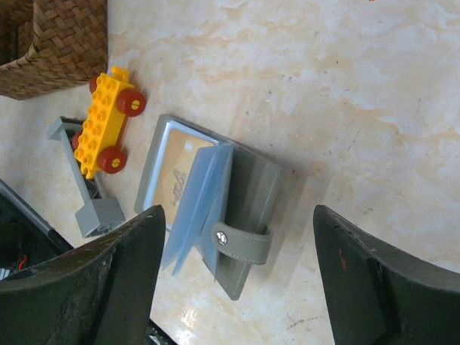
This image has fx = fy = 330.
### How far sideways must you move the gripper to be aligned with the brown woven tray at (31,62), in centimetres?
20.7 left

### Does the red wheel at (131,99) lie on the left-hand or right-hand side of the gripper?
left

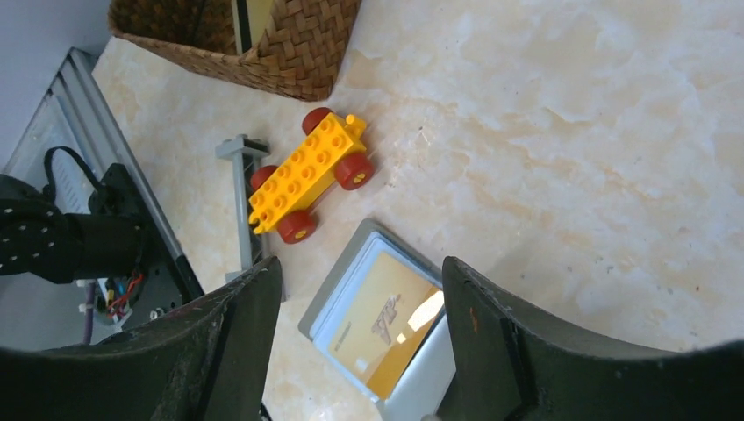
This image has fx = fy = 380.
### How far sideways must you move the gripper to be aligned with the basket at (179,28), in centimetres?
18.3 left

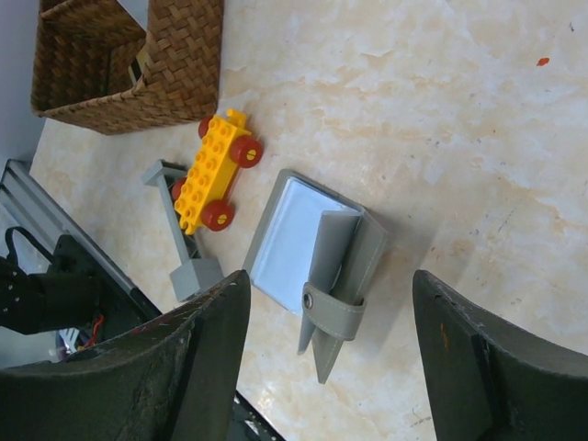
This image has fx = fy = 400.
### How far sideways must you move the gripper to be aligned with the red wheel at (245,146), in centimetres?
7.7 left

